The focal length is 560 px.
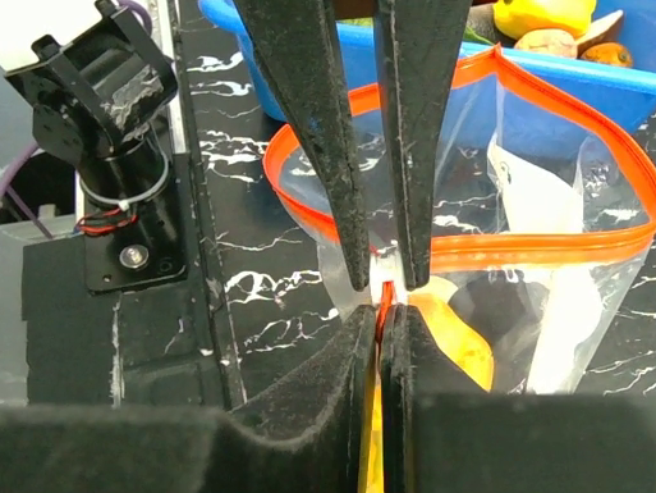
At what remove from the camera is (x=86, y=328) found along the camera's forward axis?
1.351 ft

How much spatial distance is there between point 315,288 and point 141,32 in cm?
20.7

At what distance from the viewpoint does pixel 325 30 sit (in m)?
0.109

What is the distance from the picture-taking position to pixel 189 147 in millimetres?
518

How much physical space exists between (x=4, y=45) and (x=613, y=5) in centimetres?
53.7

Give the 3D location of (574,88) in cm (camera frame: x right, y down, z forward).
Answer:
(18.8, -12.0, 40.0)

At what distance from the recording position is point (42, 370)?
395 millimetres

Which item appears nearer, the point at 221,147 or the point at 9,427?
the point at 9,427

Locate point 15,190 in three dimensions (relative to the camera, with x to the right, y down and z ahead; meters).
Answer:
(-0.245, -0.045, 0.482)

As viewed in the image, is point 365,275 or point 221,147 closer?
point 365,275

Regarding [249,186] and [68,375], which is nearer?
[68,375]

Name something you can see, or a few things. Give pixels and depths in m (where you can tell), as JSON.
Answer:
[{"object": "zipper", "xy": [536, 250], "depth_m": 0.163}, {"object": "white label", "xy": [541, 201]}]

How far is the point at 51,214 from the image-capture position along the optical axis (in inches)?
18.69

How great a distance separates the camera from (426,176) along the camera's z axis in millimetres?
125

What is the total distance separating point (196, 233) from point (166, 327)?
0.082 meters

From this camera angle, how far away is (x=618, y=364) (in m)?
0.386

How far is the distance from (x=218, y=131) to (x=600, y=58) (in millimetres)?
358

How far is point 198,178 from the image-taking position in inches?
19.52
